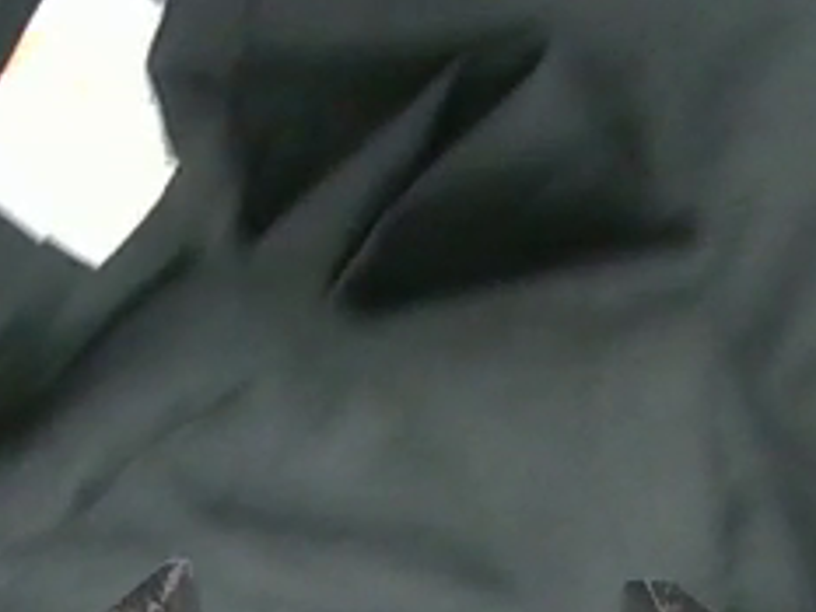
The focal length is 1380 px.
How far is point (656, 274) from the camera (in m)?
0.194
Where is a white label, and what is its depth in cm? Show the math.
Position in the image: (68, 103)
Edges: (8, 59), (167, 147)
Size in the image = √((167 - 8)² + (147 - 59)²) = 182 px
Real size ≈ 2.1 cm
Distance from the camera = focal length · real size / size in the image = 1380 · 2.1 / 182 = 15.9 cm
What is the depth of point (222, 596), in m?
0.203
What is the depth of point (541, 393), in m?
0.201
